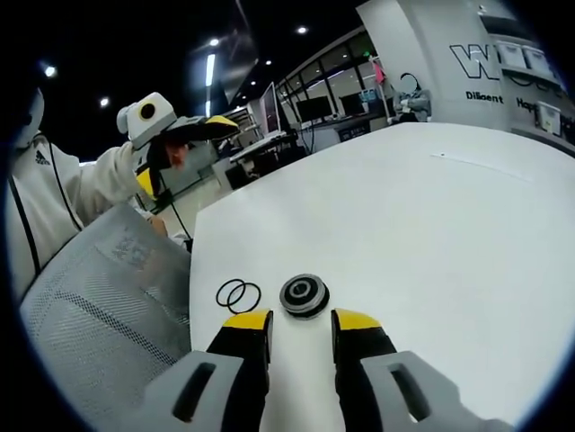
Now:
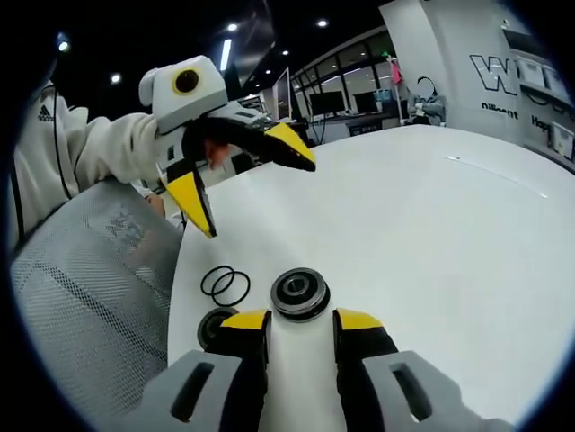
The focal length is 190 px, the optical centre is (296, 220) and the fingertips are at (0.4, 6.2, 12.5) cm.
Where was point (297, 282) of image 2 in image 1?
[301, 286]
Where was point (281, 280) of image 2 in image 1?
[287, 285]
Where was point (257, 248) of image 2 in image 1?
[261, 259]
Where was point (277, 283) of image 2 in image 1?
[284, 289]
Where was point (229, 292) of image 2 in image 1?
[243, 302]
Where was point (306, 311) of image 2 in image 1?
[309, 309]
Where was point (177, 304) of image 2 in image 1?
[196, 318]
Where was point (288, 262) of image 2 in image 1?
[291, 269]
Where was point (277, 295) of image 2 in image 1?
[285, 299]
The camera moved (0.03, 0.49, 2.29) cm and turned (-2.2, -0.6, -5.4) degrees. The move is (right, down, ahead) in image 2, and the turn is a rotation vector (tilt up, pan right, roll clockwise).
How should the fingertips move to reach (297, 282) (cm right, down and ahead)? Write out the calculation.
Same point in image 1: (301, 286)
Lens distortion: small
With the camera's turn undone = (301, 286) rotated by (2.2, 0.6, 5.4) degrees = (297, 278)
Shift in y = 278 - 282 = -4 px, too small to triangulate
Depth by eye: about 13.6 cm
Right of the camera = (x - centre x) * depth / focal length = (297 - 296) * 13.6 / 190 = 0.1 cm
Down from the camera = (y - centre y) * depth / focal length = (282 - 220) * 13.6 / 190 = 4.4 cm
From the fingertips = (right, down, depth) - fingertips = (0.1, 4.4, 13.6) - (0.4, 6.2, 12.5) = (-0.3, -1.8, 1.1) cm
Would the fingertips close on that exact spot? maybe
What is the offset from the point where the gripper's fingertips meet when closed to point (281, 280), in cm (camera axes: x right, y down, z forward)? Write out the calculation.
Same point in image 1: (287, 285)
Lens distortion: small
With the camera's turn undone = (287, 285) rotated by (2.2, 0.6, 5.4) degrees = (283, 276)
Shift in y = 276 - 280 = -4 px, too small to triangulate
Depth by eye: about 14.2 cm
Right of the camera = (x - centre x) * depth / focal length = (281 - 296) * 14.2 / 190 = -1.1 cm
Down from the camera = (y - centre y) * depth / focal length = (280 - 220) * 14.2 / 190 = 4.5 cm
From the fingertips = (right, down, depth) - fingertips = (-1.1, 4.5, 14.2) - (0.4, 6.2, 12.5) = (-1.5, -1.7, 1.7) cm
Would the fingertips close on that exact spot? no
